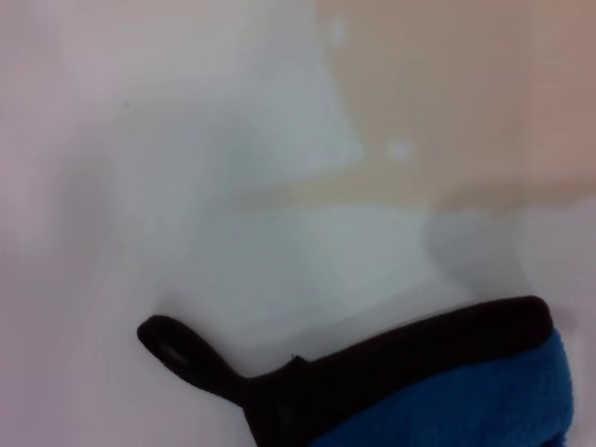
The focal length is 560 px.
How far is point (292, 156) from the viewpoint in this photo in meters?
0.191

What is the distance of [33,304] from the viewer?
0.185 metres

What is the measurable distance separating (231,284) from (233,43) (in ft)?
0.268

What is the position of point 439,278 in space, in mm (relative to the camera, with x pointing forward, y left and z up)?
(193, -46, -18)

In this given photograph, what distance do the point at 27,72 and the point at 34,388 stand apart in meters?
0.104

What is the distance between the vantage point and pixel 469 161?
19.4 centimetres

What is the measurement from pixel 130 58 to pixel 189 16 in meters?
0.024

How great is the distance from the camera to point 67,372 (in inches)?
7.26

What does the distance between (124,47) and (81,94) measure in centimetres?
2.1

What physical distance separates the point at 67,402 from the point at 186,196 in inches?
3.03

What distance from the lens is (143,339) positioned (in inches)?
7.27

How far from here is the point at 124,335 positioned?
0.611 ft

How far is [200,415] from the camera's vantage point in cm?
18.7

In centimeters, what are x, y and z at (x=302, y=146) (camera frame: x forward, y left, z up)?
(19.1, 0.1, 2.7)

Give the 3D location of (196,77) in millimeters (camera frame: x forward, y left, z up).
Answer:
(191, 37, 50)

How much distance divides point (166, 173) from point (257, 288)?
49mm

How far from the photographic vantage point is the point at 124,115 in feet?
0.622

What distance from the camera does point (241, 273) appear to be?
189mm
